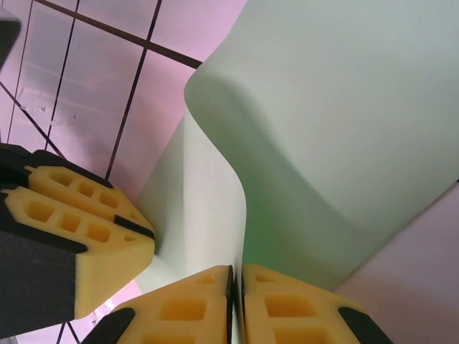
- Determine whether the paper at <344, 107> is within 0.03 m of the end-effector fingertips. True or false?
- false
